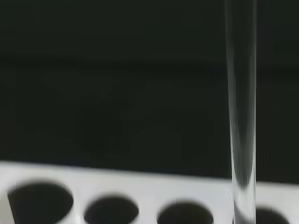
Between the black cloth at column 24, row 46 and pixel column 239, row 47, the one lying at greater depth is the black cloth at column 24, row 46.
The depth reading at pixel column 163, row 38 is 0.489 m.
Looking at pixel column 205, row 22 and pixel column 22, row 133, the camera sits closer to pixel column 22, row 133.
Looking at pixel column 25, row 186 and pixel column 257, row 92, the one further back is pixel column 257, row 92.
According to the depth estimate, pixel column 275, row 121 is 0.405 m from the camera.
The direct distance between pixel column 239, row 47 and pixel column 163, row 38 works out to 0.325 m.
